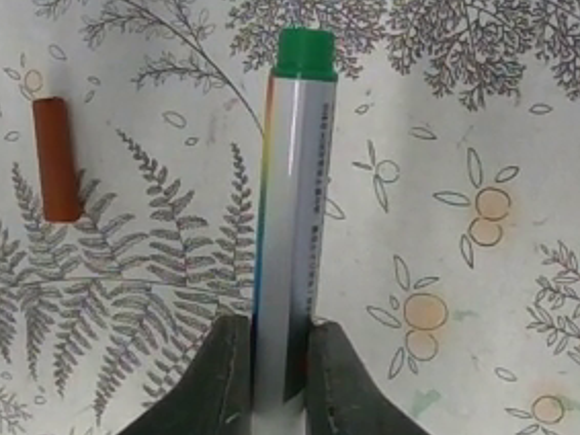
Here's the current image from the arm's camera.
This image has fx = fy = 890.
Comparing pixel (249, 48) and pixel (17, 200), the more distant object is pixel (17, 200).
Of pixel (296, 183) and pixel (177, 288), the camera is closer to pixel (296, 183).
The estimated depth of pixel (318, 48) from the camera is 13cm.
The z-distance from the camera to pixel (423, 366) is 26cm.
